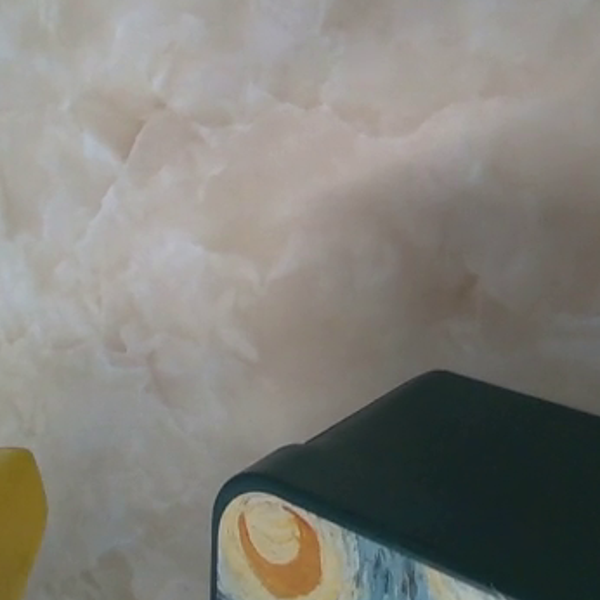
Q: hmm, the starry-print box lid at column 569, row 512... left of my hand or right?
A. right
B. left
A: A. right
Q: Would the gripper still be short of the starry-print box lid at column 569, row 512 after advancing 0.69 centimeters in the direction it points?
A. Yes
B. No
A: A. Yes
